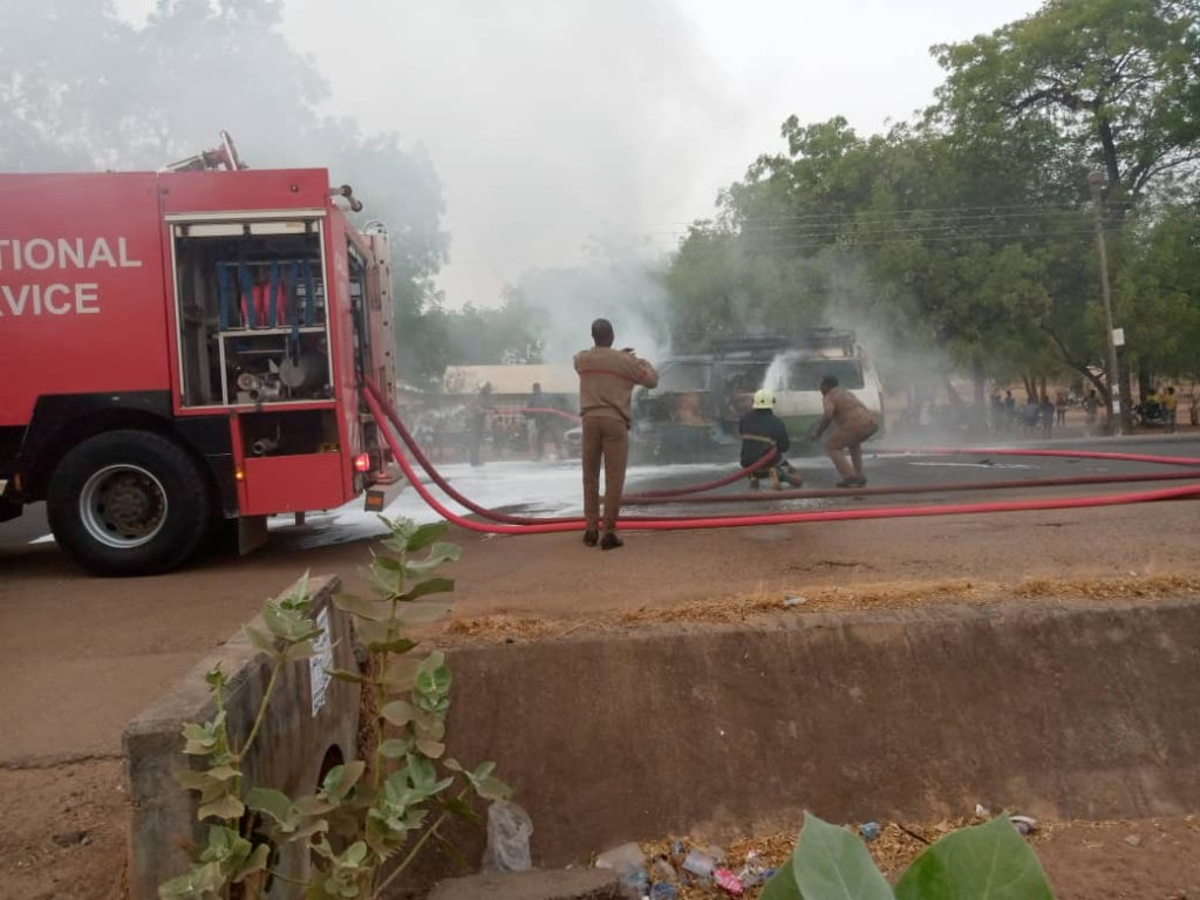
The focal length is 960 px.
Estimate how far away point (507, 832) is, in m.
3.246
